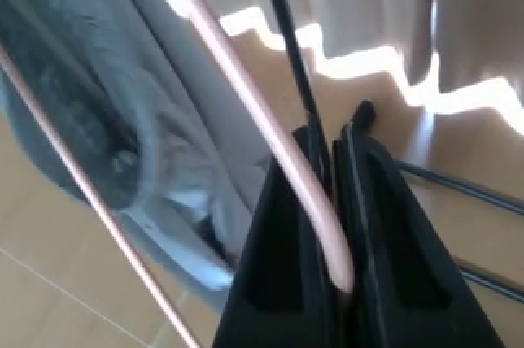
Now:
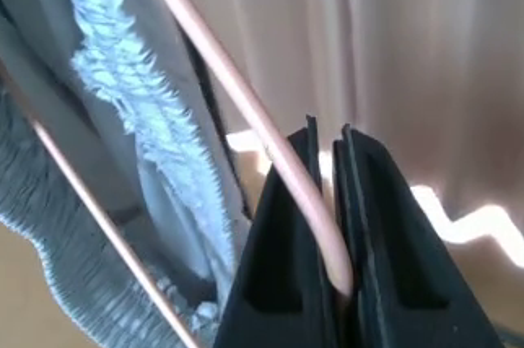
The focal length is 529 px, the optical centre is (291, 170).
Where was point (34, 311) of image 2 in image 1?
[97, 229]
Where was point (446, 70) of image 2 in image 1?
out of view
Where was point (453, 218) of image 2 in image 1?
out of view
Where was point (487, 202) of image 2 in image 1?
out of view
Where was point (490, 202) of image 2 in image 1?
out of view
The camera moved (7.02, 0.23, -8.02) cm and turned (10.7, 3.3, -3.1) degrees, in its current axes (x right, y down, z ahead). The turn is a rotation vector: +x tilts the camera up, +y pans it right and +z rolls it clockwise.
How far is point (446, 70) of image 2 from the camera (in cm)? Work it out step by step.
Match in image 1: out of view, so can't triangulate
Depth ~ 85.4 cm
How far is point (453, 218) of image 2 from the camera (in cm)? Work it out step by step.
Match in image 1: out of view, so can't triangulate
Depth ~ 114.6 cm
